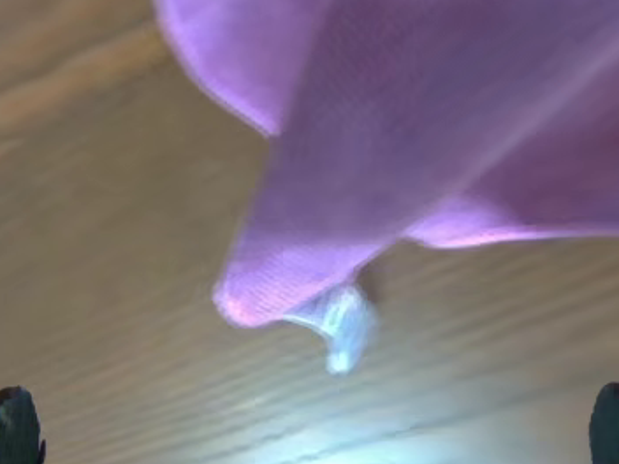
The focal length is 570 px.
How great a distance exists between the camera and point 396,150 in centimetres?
12.9

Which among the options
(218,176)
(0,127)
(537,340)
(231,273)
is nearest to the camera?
(231,273)

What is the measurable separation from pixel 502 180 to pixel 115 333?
0.515 ft

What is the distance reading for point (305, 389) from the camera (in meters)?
0.20

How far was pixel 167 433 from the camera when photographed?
0.721 feet

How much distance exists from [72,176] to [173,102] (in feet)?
0.17

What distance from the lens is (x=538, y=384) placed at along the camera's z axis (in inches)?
7.30

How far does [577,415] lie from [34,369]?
20.6 cm

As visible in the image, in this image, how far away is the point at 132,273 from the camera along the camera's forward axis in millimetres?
222

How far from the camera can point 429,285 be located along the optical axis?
0.634ft

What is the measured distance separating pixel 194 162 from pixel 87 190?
48 mm

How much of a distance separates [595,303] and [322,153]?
0.11 metres

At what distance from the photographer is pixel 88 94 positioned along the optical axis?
224 mm

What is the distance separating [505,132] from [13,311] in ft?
0.68

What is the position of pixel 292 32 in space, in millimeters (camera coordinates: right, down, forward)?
(-6, -70, 199)

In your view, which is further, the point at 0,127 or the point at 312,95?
the point at 0,127

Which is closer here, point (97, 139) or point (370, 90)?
point (370, 90)

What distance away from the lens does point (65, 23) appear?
226 millimetres

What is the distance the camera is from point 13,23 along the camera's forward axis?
23.2 centimetres

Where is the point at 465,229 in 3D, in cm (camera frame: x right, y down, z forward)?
(4.5, -0.1, 16.6)

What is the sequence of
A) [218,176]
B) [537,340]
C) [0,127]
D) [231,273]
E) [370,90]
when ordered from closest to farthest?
1. [370,90]
2. [231,273]
3. [537,340]
4. [218,176]
5. [0,127]

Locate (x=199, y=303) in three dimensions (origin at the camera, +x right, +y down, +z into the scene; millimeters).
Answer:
(-41, 27, 215)

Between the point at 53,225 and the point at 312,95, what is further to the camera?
the point at 53,225
